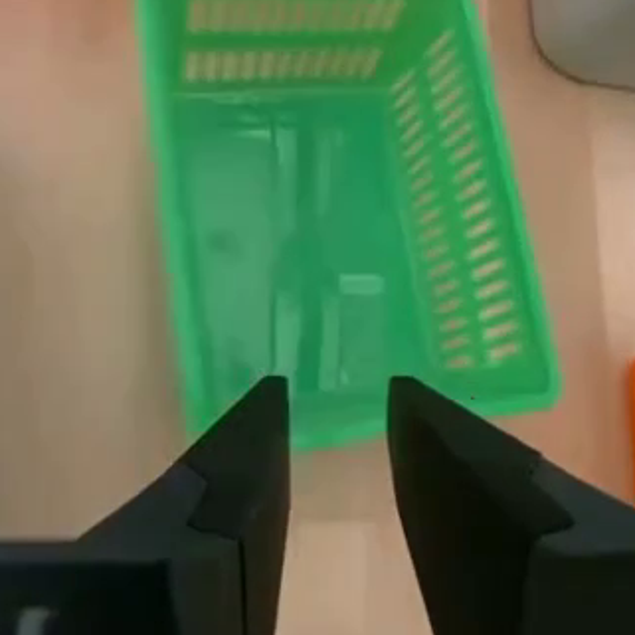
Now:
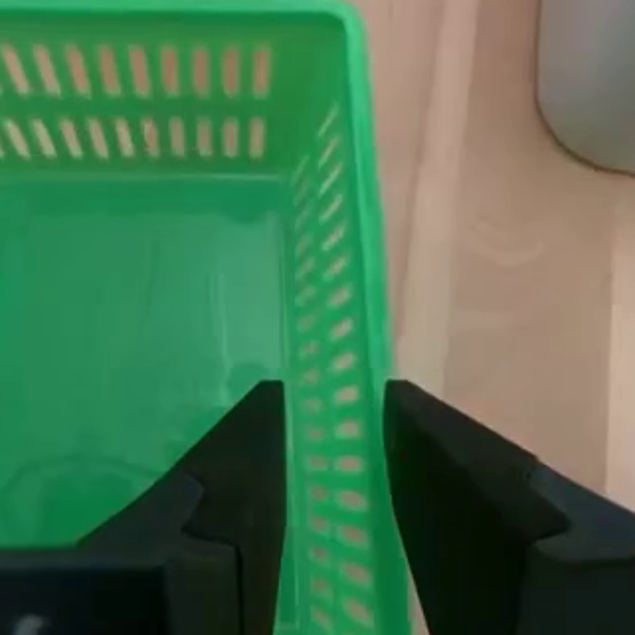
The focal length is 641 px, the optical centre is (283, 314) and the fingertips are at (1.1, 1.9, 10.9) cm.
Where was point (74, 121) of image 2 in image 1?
[256, 52]
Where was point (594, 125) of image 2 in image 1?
[576, 49]
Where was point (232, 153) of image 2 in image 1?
[351, 72]
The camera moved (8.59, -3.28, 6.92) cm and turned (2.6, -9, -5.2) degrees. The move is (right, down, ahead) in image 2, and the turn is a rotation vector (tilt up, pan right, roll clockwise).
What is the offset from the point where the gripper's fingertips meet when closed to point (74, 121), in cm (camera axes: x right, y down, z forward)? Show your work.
In image 1: (256, 52)
Lens distortion: small
With the camera's turn undone = (256, 52) rotated by (-2.6, 9, 5.2) degrees = (379, 86)
Shift in x = 379 - 74 = 305 px
Pixels from centre = 379 - 283 = 96 px
Depth = (focal length × move right - pixels from centre × move ahead) / shift = (641 × 8.59 - 96 × 6.92) / 305 = (5506.19 - 664.32) / 305 = 4841.87 / 305 = 15.9 cm
Right of the camera = (x - centre x) × depth / focal length = (74 - 283) × 15.9 / 641 = -5.2 cm
Down from the camera = (y - centre y) × depth / focal length = (121 - 314) × 15.9 / 641 = -4.8 cm
From the fingertips = (right, down, depth) - fingertips = (-5.2, -4.8, 15.9) - (1.1, 1.9, 10.9) = (-6.3, -6.7, 5.0) cm
Is that point where the fingertips would close? no
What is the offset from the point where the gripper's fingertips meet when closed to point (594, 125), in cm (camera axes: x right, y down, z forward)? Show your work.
In image 1: (576, 49)
Lens distortion: small
With the camera's turn undone = (576, 49) rotated by (-2.6, 9, 5.2) degrees = (726, 94)
Shift in x = 726 - 594 = 132 px
Pixels from centre = 726 - 283 = 443 px
Depth = (focal length × move right - pixels from centre × move ahead) / shift = (641 × 8.59 - 443 × 6.92) / 132 = (5506.19 - 3065.56) / 132 = 2440.63 / 132 = 18.5 cm
Right of the camera = (x - centre x) × depth / focal length = (594 - 283) × 18.5 / 641 = 9.0 cm
Down from the camera = (y - centre y) × depth / focal length = (125 - 314) × 18.5 / 641 = -5.5 cm
From the fingertips = (right, down, depth) - fingertips = (9.0, -5.5, 18.5) - (1.1, 1.9, 10.9) = (7.9, -7.4, 7.6) cm
Is that point where the fingertips would close? no
